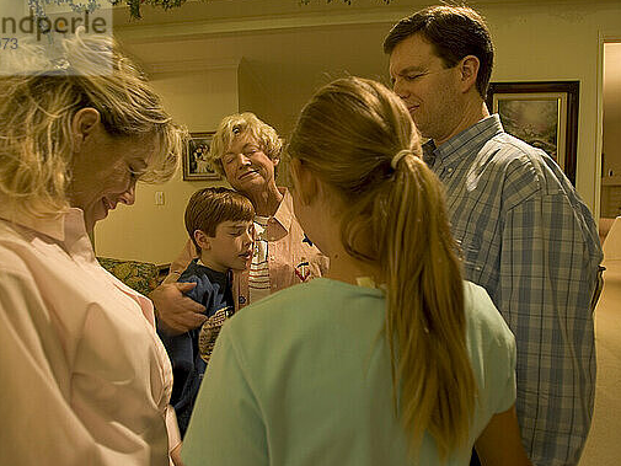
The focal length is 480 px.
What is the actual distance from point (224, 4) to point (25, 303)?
216 cm

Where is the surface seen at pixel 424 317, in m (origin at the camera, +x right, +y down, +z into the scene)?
(0.09, 0.07, 0.39)

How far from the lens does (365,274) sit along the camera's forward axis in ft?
1.33

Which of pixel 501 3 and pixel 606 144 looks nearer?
pixel 501 3

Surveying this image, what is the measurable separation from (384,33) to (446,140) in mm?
1832

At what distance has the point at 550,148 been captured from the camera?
2525 mm

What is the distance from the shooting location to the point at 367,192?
0.40m

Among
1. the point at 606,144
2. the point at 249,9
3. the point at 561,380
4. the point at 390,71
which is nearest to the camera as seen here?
the point at 561,380

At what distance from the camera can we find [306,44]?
2.54 metres

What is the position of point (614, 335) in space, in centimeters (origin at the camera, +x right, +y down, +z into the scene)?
(178, 60, 287)

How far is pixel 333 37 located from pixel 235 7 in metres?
0.50

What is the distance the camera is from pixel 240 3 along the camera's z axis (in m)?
2.21

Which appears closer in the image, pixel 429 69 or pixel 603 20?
pixel 429 69

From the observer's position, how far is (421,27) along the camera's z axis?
2.46ft

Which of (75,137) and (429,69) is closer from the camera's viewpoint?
(75,137)

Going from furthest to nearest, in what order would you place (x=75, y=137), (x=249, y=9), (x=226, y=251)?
(x=249, y=9) > (x=226, y=251) > (x=75, y=137)

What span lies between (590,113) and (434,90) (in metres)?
2.19

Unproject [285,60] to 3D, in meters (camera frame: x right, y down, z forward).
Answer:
(-0.13, -0.88, 2.45)

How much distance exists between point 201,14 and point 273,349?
2.25 meters

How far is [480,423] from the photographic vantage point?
17.6 inches

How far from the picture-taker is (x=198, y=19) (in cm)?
229

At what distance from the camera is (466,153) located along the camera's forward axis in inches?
30.2

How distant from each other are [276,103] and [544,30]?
1801 mm
